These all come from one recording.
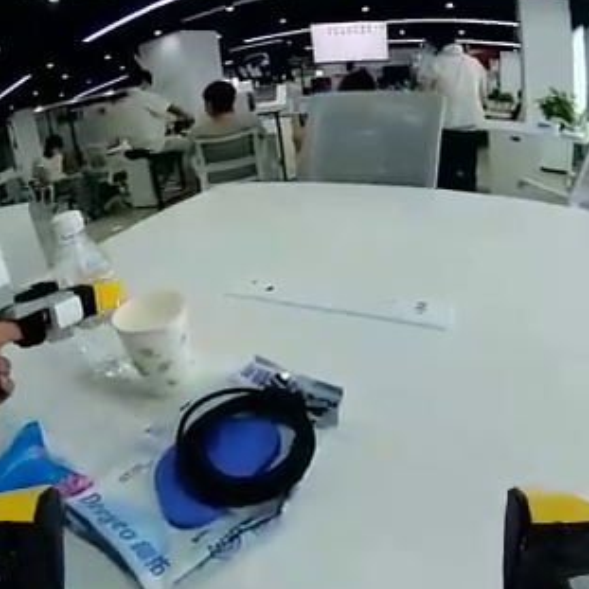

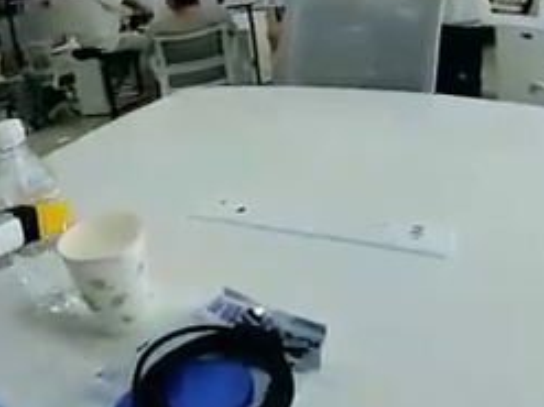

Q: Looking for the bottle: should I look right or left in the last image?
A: left
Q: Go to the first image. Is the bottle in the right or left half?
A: left
